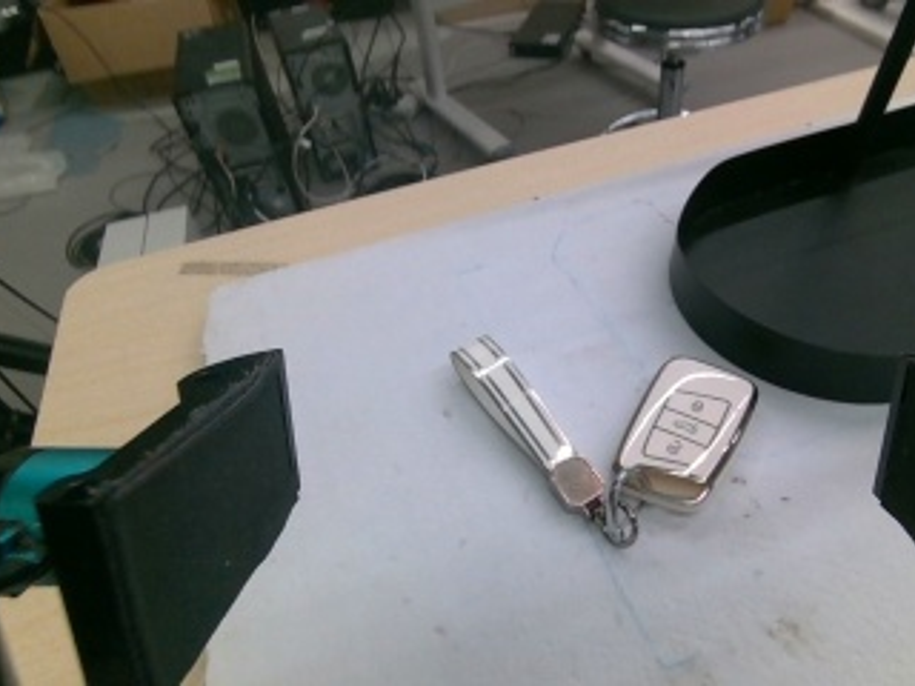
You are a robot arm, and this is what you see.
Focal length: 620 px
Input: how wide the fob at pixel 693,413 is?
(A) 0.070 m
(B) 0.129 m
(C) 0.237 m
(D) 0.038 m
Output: D
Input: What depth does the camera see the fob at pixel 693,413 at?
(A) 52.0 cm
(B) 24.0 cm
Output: B
